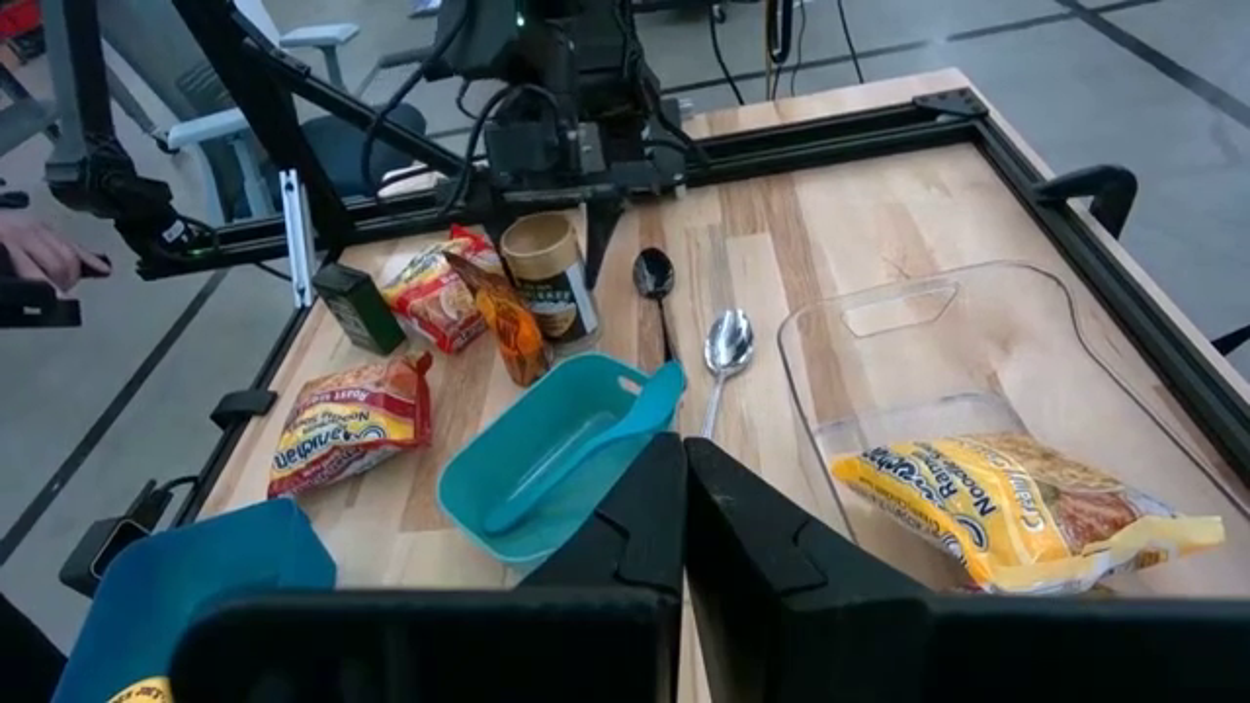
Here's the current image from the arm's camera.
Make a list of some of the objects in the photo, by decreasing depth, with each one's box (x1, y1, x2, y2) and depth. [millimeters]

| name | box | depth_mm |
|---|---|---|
| office chair | [98, 0, 426, 225] | 1579 |
| black spoon | [633, 248, 674, 363] | 589 |
| orange snack packet | [381, 225, 504, 353] | 577 |
| dark green box | [312, 264, 406, 355] | 558 |
| silver metal spoon | [701, 309, 754, 437] | 508 |
| teal plastic container | [438, 353, 676, 572] | 478 |
| red ramen noodle packet | [268, 353, 432, 498] | 476 |
| clear plastic bin | [779, 264, 1246, 594] | 472 |
| teal plastic container | [53, 500, 336, 703] | 420 |
| teal spatula | [482, 361, 686, 535] | 415 |
| yellow ramen noodle packet | [832, 435, 1225, 594] | 295 |

